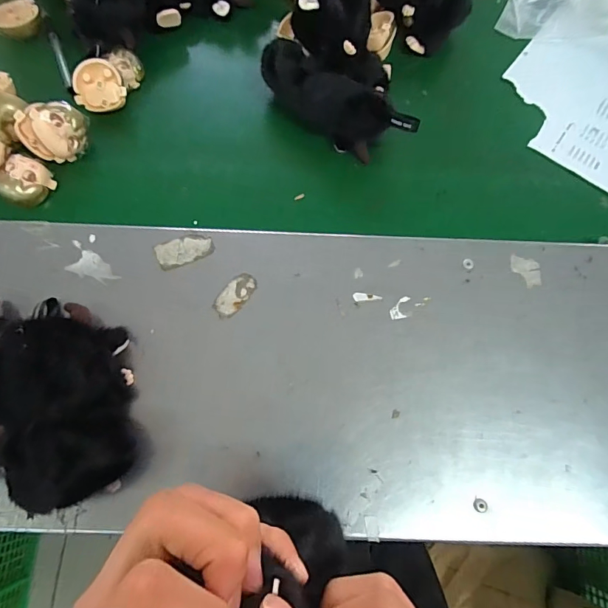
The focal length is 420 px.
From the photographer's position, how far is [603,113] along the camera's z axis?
1.517 ft

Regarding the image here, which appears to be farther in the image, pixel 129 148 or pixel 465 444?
pixel 129 148

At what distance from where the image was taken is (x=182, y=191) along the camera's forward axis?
0.414 m

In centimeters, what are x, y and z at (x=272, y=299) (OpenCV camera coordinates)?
(-2.6, -0.3, 35.4)

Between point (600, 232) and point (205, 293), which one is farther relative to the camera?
point (600, 232)

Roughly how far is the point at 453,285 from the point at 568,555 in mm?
729

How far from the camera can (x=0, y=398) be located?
0.282 metres

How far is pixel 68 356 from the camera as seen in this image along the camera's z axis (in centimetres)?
29.3

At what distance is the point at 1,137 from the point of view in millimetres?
388

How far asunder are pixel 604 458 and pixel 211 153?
1.424ft

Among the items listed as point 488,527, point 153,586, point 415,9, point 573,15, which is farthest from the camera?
point 573,15

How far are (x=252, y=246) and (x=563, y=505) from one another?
1.013ft

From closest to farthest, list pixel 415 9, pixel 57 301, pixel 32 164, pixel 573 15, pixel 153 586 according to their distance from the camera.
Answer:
1. pixel 153 586
2. pixel 57 301
3. pixel 32 164
4. pixel 415 9
5. pixel 573 15

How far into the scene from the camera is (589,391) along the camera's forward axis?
0.335 metres

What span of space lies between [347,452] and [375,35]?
1.374 ft

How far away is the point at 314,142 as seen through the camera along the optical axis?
1.433ft

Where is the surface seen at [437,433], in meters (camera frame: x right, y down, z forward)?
(0.101, 0.098, 0.319)

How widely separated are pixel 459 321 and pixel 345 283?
99 mm

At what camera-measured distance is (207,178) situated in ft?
1.376

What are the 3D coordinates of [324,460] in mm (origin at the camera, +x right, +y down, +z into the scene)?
(15, 116, 313)

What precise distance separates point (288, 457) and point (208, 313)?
0.425ft

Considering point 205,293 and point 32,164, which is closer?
point 205,293

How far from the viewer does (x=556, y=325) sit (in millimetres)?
353
